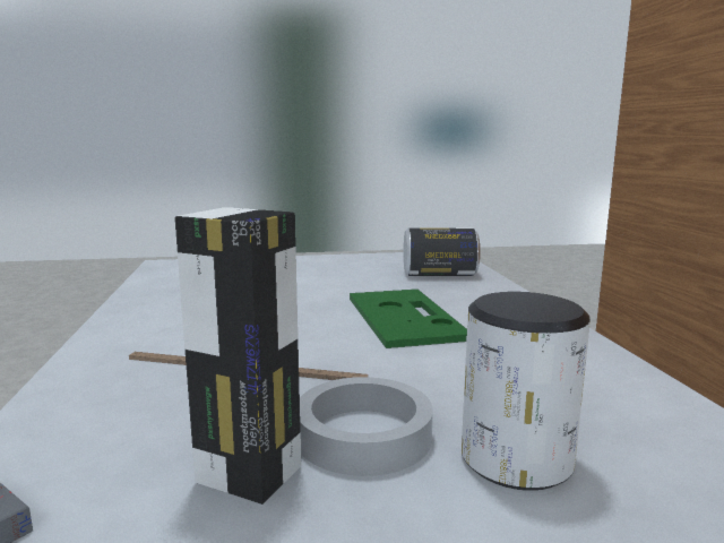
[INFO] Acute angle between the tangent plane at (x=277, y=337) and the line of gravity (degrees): 0
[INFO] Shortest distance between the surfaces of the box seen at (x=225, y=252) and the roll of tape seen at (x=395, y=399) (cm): 0.8
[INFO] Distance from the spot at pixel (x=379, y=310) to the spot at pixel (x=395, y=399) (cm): 24.5
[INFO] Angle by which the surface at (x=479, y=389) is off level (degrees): 90
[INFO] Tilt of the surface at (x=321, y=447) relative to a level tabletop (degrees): 90
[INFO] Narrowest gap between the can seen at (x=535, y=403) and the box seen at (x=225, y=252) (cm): 10.8
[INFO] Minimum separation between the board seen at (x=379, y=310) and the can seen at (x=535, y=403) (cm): 18.0
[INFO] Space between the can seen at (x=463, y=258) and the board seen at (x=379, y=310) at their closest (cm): 7.9
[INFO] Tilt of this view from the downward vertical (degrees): 76
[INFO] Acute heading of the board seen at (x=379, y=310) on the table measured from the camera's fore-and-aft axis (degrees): 13
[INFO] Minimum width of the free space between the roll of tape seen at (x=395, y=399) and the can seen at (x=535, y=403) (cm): 2.1
